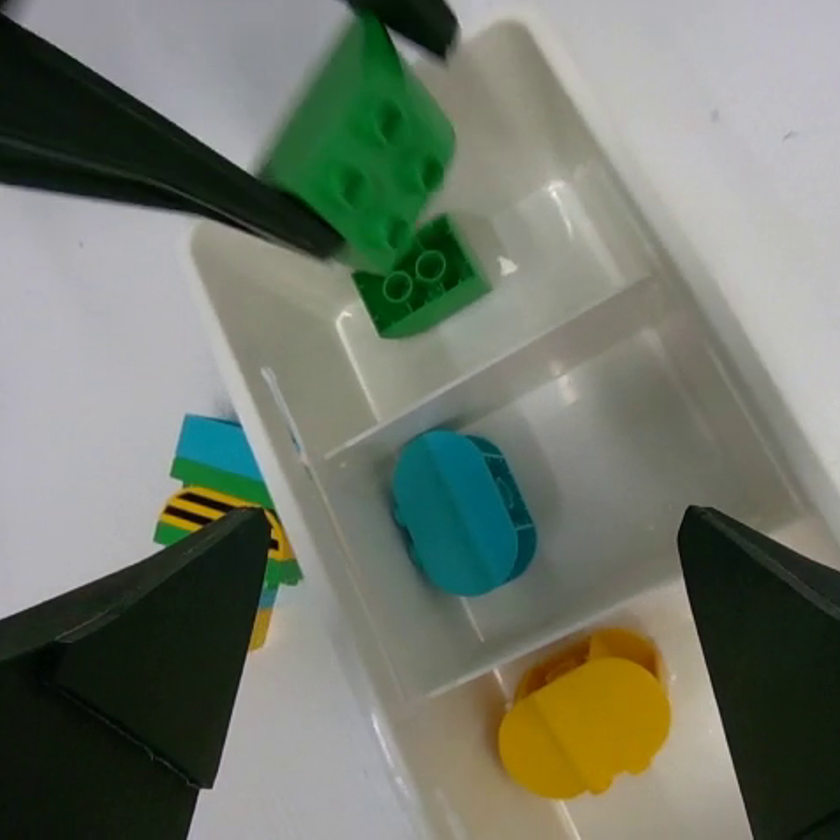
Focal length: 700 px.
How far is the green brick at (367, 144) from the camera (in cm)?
14.7
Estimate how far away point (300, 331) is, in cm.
27.8
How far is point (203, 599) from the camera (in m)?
0.12
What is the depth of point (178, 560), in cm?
11.1
